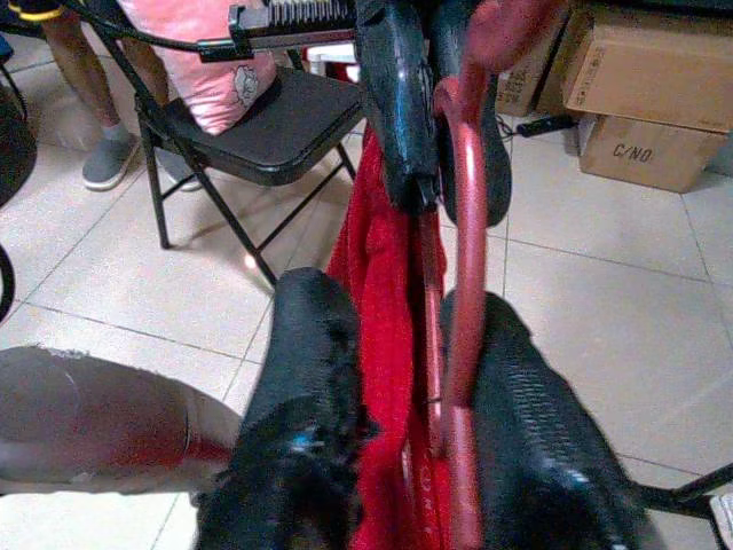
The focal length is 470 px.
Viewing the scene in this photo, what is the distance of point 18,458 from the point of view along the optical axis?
252mm

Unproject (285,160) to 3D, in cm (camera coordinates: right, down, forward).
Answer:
(-15.6, -20.7, 87.7)

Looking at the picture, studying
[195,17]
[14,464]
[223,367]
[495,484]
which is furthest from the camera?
[223,367]

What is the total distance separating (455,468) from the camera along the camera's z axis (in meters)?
0.07

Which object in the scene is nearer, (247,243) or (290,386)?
(290,386)

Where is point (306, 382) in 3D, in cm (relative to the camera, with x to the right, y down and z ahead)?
(-0.8, 1.6, 6.4)

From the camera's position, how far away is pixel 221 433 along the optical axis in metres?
0.43

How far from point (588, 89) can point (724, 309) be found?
2.219 ft

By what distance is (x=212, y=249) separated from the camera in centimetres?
123.0

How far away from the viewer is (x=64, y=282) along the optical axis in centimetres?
114.7

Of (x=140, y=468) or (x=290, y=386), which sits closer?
(x=290, y=386)

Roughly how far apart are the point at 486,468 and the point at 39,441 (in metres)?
0.29

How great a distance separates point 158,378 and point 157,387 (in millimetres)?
16

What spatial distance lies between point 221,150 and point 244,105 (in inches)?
4.47

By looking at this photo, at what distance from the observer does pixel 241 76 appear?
0.89 metres

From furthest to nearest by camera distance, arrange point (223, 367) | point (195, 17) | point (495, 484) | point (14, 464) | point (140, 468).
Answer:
point (223, 367)
point (195, 17)
point (140, 468)
point (14, 464)
point (495, 484)

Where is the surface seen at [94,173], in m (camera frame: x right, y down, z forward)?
(-0.814, -0.287, 1.367)

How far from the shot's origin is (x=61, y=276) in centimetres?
115.8

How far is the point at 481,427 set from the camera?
0.217 feet

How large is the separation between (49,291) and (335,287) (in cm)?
129.8

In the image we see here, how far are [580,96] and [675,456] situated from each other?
956 mm

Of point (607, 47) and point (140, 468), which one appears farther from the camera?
point (607, 47)

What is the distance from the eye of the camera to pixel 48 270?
3.845 ft
